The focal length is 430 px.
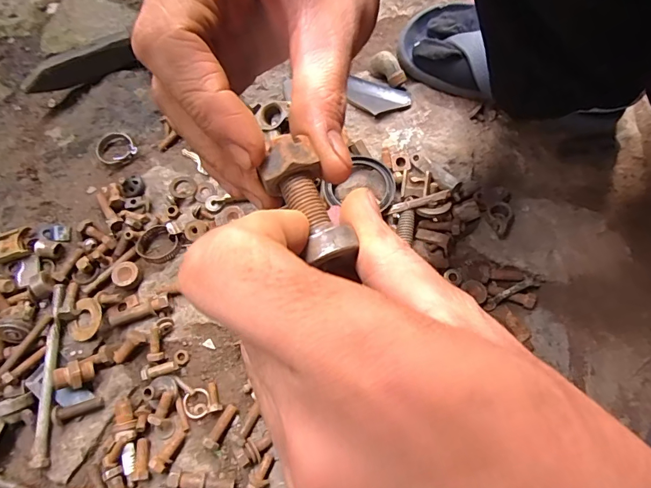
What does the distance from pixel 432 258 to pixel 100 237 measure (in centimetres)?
33.4

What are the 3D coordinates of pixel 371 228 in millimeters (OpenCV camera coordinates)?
(14, -5, 127)

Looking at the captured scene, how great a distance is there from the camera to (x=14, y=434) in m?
0.369

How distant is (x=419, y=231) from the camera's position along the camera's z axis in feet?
1.433

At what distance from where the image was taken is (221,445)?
1.212 ft

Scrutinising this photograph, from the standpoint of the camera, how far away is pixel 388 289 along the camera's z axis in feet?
0.394

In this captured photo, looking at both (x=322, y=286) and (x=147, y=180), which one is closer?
(x=322, y=286)

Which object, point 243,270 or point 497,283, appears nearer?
point 243,270

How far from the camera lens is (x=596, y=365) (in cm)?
39.8

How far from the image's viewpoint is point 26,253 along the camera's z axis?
420 millimetres

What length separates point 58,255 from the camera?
16.93 inches

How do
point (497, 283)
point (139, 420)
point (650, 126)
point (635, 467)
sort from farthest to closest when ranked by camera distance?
point (650, 126) → point (497, 283) → point (139, 420) → point (635, 467)

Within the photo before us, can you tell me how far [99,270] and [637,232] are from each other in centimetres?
54.9

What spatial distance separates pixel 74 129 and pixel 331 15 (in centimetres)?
42.8

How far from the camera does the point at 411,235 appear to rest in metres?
0.430

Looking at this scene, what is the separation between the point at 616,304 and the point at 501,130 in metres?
0.217

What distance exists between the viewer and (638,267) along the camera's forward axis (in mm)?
434

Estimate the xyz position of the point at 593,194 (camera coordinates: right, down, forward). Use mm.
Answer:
(288, -53, 461)

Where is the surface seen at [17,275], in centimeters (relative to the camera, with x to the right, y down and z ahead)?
(-30.0, 3.1, 41.7)

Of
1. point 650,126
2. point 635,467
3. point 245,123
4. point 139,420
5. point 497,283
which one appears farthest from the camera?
point 650,126

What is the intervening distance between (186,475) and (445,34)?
49.8 centimetres

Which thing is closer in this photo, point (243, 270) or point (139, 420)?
point (243, 270)

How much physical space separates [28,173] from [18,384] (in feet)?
0.729
